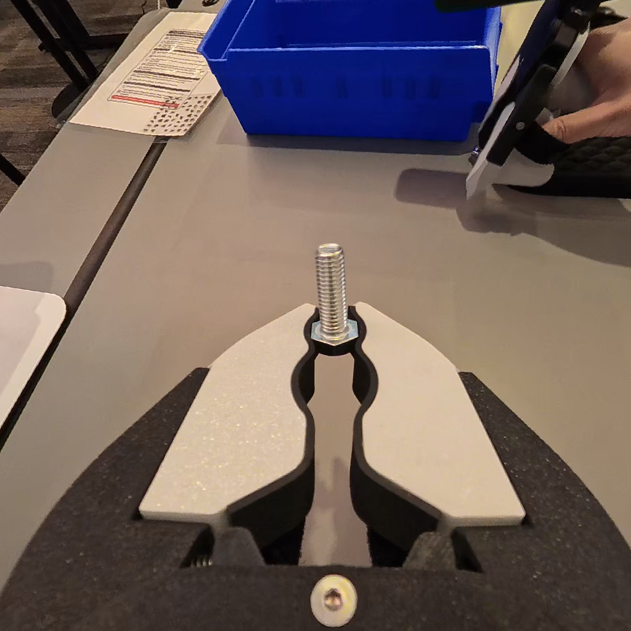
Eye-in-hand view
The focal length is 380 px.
**Question:** Tell me the distance from the viewpoint to the silver bolt near (330, 280).
**Answer:** about 97 millimetres

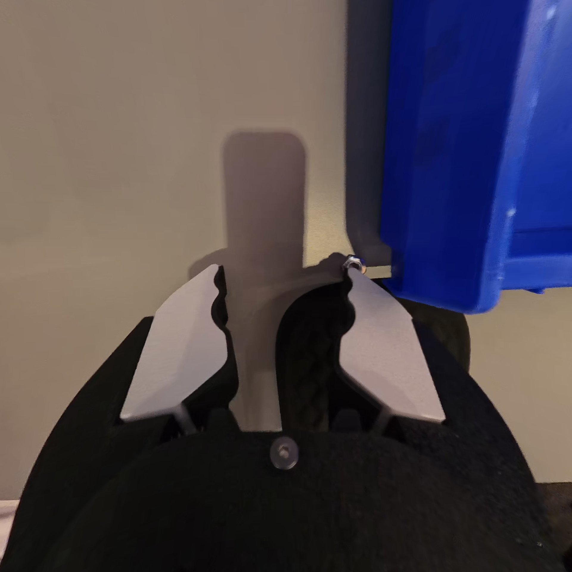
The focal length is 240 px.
**Question:** Tell me the distance from the viewpoint to point (209, 133).
**Answer:** about 135 millimetres

